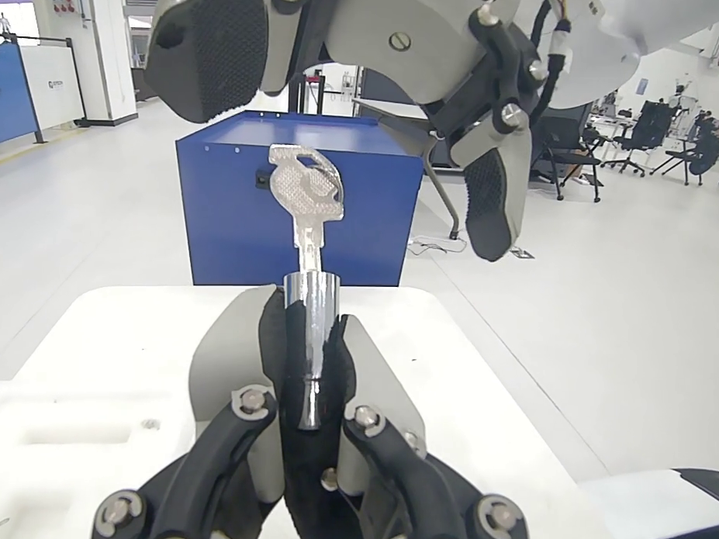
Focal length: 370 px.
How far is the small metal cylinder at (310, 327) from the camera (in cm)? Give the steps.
Real span ≈ 5.0 cm
Opposite edges: (309, 430), (311, 271)
Span in pixels = √((311 − 309)² + (430 − 271)²) = 159 px
Distance = focal length × real span ÷ span in pixels = 370 × 5.0 ÷ 159 = 11.6 cm
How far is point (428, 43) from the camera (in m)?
0.132
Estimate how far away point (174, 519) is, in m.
0.064
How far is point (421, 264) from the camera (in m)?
2.235
